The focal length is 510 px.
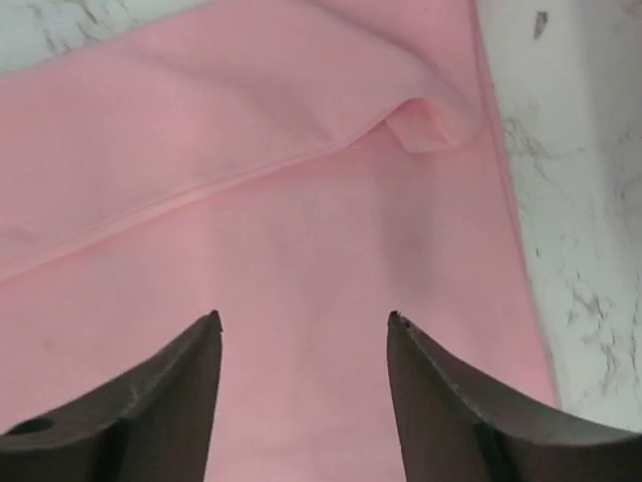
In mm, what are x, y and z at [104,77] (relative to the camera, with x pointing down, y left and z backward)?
(-89, 118, -277)

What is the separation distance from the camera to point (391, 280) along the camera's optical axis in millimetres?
252

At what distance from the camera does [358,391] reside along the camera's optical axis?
0.838 feet

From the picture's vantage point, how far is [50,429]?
0.070 metres

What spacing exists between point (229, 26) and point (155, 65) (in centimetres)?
4.5

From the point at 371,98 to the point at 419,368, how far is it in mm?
172

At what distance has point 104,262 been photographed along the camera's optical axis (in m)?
0.279

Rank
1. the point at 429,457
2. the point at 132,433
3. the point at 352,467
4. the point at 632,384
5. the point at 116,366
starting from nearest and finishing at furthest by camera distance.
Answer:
the point at 132,433, the point at 429,457, the point at 632,384, the point at 352,467, the point at 116,366

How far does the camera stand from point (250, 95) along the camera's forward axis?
262 mm

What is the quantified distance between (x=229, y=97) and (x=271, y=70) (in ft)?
0.083

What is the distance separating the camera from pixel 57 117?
28.3 cm

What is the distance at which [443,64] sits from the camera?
245mm

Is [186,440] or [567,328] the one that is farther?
[567,328]

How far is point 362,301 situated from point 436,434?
160 mm

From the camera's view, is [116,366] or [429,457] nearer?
[429,457]

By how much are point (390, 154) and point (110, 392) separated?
0.620ft

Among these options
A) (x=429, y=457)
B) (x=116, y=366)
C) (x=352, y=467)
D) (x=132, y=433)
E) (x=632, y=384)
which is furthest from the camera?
(x=116, y=366)

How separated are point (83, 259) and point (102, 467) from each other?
0.242 m

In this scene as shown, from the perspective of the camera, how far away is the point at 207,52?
0.873ft

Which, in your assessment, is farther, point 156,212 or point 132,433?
point 156,212

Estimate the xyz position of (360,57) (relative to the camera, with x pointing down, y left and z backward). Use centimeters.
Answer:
(-8.9, -1.9, -25.2)

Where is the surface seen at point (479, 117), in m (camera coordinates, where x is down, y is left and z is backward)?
(-0.058, -0.075, -0.243)

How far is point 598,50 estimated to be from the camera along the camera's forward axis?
23.3cm
